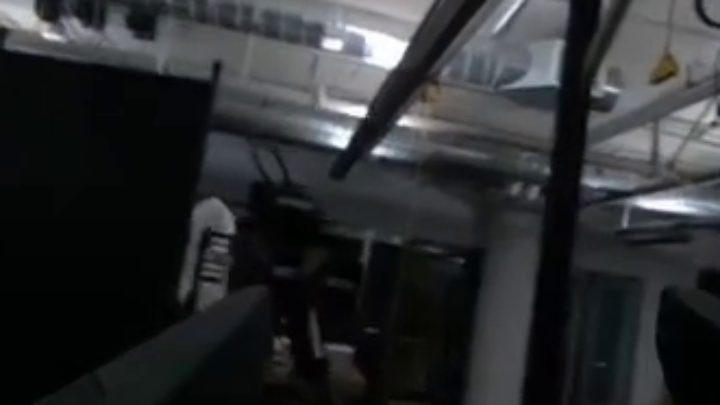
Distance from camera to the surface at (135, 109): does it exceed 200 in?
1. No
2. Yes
1
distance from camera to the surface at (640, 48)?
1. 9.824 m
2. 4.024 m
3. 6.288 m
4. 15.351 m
2
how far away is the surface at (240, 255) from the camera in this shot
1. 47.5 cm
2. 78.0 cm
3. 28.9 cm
2
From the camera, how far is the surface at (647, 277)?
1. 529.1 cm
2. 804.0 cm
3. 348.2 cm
1
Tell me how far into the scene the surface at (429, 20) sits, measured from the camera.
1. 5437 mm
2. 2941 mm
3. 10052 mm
2
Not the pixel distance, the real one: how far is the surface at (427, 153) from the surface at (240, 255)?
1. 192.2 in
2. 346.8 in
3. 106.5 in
1
